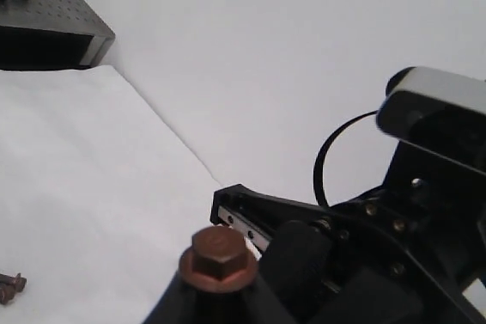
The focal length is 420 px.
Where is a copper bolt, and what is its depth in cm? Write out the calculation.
Location: (217, 265)
Edges: (180, 259), (255, 259)
Apparent size = 255 - 180 = 75 px
Physical size: about 1.8 cm
Distance = focal length * physical size / apparent size = 420 * 1.8 / 75 = 10.1 cm
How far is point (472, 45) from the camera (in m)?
0.604
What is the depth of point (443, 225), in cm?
18.0
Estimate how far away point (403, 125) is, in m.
0.179
